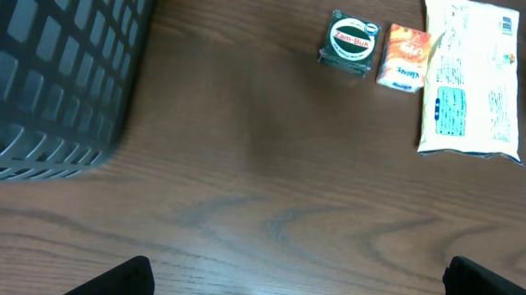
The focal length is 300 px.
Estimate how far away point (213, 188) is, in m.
0.345
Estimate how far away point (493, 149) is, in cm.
35.4
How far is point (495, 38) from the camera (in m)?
0.374
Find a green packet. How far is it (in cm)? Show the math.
Pixel: (346, 52)
Edges: (342, 69), (359, 18)
Apparent size = sqrt((359 - 342)**2 + (69 - 18)**2) = 54 px
True size ~ 6.4 cm
Distance = focal length * true size / apparent size = 300 * 6.4 / 54 = 35.6 cm
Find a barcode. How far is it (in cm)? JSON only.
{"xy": [508, 27], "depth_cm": 37.7}
